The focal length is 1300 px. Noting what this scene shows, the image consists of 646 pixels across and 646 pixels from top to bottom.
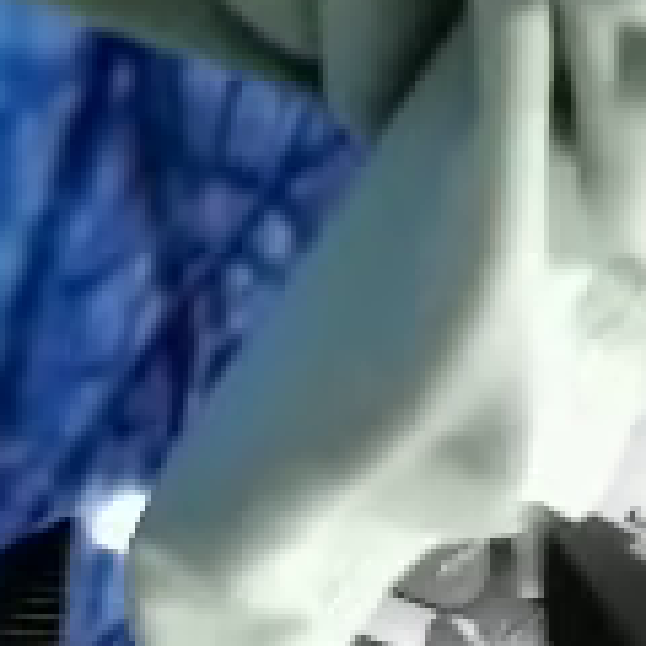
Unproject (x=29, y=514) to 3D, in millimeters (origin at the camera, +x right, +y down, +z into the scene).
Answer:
(-38, 25, 167)

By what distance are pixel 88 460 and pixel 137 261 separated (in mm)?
30

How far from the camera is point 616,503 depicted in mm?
380

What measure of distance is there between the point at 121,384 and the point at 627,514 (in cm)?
25.8

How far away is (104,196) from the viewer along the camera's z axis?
5.91 inches

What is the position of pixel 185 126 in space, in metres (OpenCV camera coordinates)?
(-0.016, -0.024, 0.155)

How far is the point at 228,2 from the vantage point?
0.139 meters

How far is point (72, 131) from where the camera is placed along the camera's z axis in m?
0.141

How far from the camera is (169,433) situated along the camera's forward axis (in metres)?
0.183

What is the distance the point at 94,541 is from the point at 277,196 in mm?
55

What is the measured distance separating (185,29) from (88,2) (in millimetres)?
13

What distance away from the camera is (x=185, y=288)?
0.560 ft

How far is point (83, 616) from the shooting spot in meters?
0.190

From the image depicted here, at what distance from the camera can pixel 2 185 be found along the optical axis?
0.136 metres

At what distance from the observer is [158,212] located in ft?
0.523

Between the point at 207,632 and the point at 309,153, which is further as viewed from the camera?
the point at 309,153

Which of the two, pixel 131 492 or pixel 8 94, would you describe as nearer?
pixel 8 94

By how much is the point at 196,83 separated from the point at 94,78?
0.017 metres

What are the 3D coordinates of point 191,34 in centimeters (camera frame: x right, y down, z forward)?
(-1.4, -3.1, 14.0)

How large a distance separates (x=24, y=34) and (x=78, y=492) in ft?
0.224

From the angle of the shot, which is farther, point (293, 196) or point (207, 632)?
point (293, 196)
